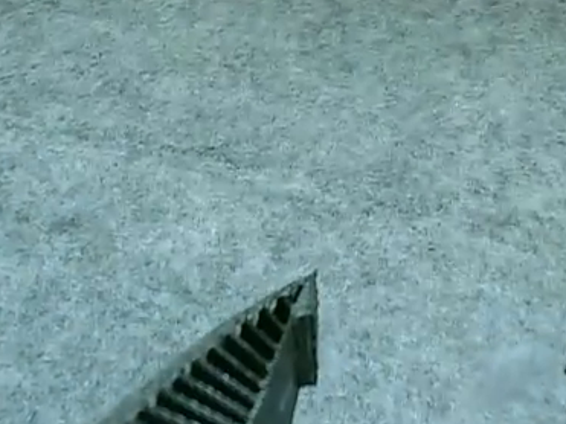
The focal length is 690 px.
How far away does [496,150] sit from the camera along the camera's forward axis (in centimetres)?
22.3

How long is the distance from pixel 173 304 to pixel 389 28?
13.3cm

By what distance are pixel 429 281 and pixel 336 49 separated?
10.3cm

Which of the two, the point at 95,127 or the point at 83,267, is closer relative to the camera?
the point at 83,267

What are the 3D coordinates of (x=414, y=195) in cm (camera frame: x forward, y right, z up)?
(21.7, 4.2, 0.5)

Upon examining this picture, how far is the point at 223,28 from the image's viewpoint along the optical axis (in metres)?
0.270

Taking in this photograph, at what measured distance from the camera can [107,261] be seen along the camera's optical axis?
217mm

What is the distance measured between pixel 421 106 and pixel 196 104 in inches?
3.17

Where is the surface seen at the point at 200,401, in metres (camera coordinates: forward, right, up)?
(0.098, -0.011, -0.026)

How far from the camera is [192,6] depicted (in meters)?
0.279

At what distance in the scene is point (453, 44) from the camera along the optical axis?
9.89 inches

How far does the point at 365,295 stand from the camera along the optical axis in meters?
0.200

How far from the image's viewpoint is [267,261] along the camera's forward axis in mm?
210

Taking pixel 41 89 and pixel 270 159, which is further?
pixel 41 89

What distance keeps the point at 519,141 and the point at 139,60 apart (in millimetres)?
143

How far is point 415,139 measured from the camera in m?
0.229

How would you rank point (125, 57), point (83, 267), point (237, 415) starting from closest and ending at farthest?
point (237, 415) → point (83, 267) → point (125, 57)

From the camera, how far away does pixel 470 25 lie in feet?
0.841

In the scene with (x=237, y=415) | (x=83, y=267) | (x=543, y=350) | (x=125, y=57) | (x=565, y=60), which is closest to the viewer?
(x=237, y=415)

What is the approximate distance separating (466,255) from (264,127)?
0.083m

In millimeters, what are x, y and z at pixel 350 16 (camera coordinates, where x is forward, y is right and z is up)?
(266, 26, 77)

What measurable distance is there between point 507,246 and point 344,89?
8.3 cm

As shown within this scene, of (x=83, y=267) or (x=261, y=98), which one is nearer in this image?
(x=83, y=267)
